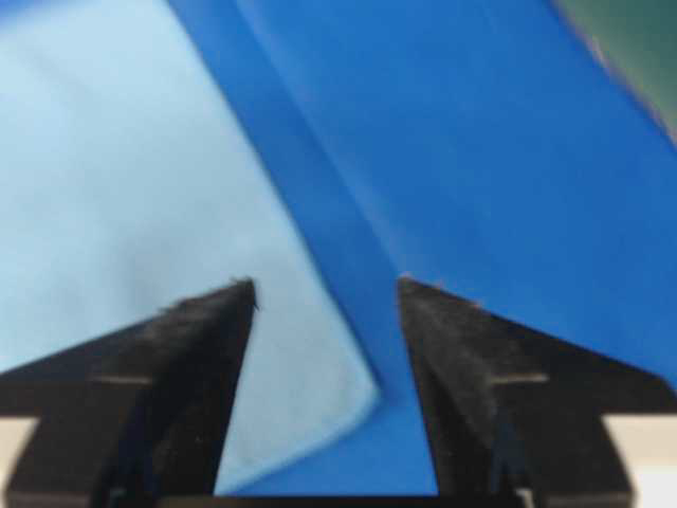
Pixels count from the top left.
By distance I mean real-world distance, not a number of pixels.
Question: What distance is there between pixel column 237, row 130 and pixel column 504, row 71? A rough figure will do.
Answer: Roughly 145 millimetres.

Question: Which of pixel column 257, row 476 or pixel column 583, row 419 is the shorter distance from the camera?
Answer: Pixel column 583, row 419 is closest.

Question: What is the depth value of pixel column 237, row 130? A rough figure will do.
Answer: 349 millimetres, roughly.

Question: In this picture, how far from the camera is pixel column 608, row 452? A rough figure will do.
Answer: 71 millimetres.

